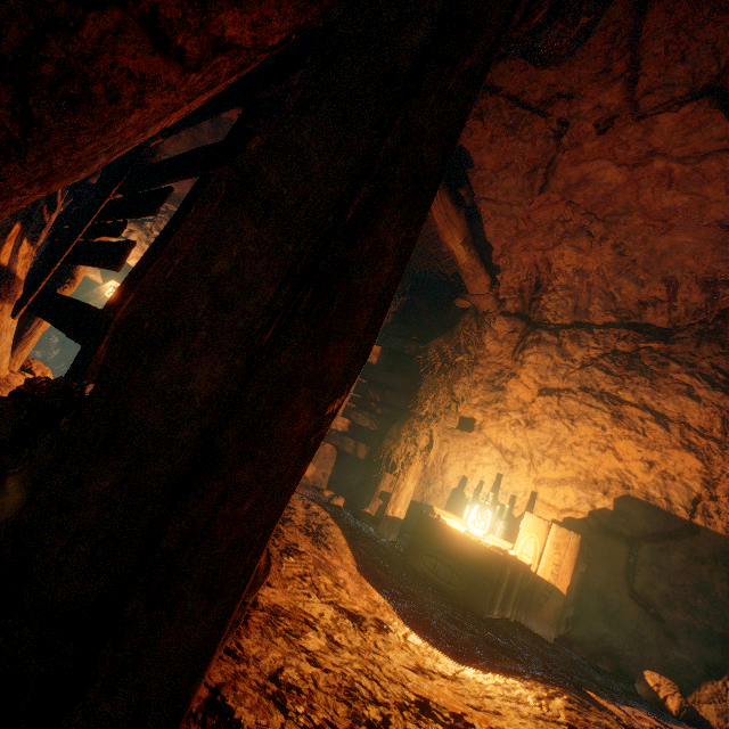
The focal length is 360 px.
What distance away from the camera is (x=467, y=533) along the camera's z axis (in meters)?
4.03

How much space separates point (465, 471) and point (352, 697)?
4.34 meters

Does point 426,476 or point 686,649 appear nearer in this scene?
point 686,649

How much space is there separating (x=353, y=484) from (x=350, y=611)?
4.00 metres

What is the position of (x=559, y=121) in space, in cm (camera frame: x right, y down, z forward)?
(191, -237, 356)

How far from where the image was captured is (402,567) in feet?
12.7

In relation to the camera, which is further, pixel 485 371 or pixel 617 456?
pixel 485 371

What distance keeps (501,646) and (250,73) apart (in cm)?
516

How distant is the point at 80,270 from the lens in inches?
157

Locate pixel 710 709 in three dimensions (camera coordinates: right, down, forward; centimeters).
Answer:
(292, 291, 308)

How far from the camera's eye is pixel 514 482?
17.3 ft

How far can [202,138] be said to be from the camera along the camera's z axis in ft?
19.8

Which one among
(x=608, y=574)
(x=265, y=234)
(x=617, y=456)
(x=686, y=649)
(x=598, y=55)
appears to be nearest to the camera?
(x=265, y=234)

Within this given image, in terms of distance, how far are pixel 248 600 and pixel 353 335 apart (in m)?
0.97

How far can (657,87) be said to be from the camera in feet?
9.67

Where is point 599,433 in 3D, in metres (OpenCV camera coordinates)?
(3.04, 0.89, 4.71)

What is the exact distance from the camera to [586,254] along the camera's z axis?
4699 millimetres

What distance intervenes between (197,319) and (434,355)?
16.3ft

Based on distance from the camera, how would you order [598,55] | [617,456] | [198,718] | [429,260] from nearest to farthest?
[198,718] < [598,55] < [617,456] < [429,260]

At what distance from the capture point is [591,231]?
4484mm

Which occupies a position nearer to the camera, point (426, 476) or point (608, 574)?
point (608, 574)

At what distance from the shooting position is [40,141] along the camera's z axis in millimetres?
1124

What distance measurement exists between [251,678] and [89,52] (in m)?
2.11
